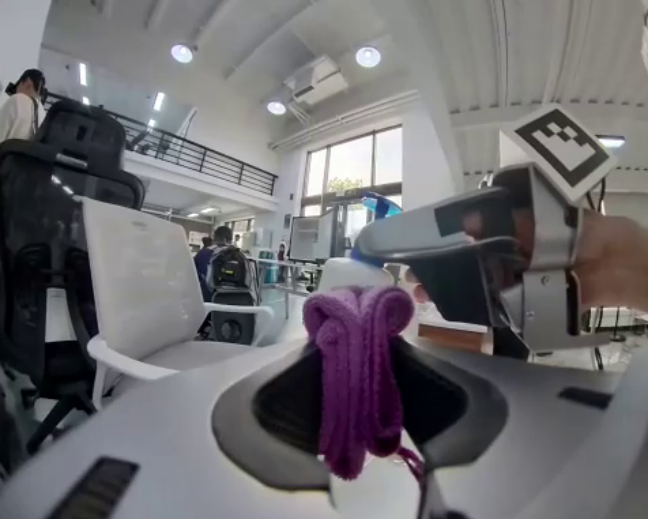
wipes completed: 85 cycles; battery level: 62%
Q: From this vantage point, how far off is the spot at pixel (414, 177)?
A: 3.9 meters.
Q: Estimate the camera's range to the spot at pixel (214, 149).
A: 5.0 meters.
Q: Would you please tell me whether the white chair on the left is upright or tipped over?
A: Upright
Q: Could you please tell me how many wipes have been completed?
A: 85 cycles
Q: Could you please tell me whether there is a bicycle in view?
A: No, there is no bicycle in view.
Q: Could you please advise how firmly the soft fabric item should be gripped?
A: Gently but securely
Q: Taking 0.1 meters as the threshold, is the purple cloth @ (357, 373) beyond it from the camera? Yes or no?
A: No.
